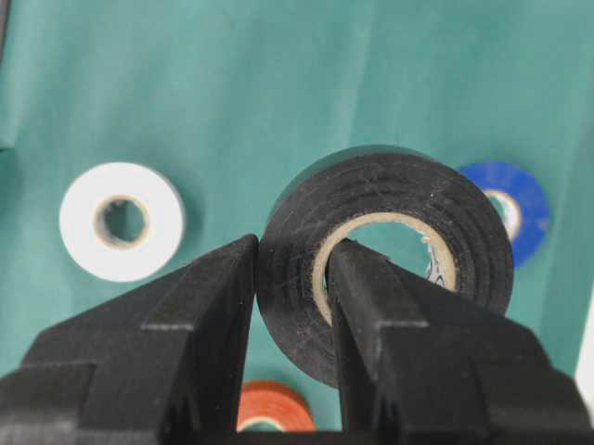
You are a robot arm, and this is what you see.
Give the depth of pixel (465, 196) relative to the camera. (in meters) About 0.140 meters
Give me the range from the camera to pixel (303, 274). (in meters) About 0.145 meters
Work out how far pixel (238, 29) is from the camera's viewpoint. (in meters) About 0.367 meters
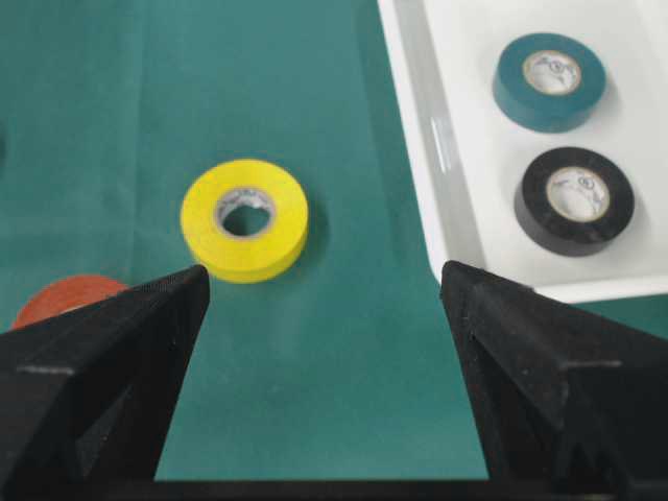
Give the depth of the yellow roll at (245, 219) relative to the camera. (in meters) About 0.408 meters
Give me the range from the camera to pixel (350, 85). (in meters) About 0.453 meters
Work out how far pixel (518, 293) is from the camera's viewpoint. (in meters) About 0.124 meters
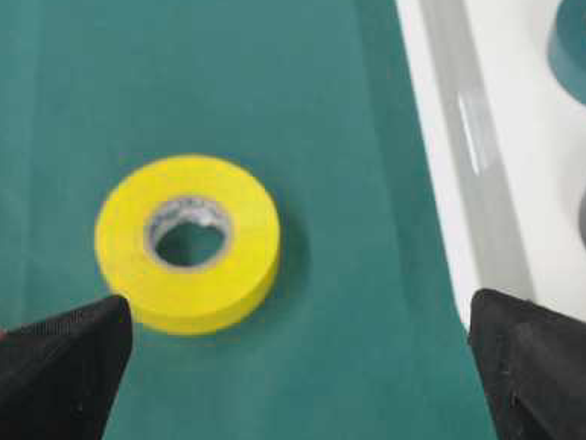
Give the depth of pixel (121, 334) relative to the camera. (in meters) About 0.150 meters
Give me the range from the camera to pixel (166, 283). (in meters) About 0.384 meters
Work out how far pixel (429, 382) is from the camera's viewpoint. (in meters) About 0.379 meters
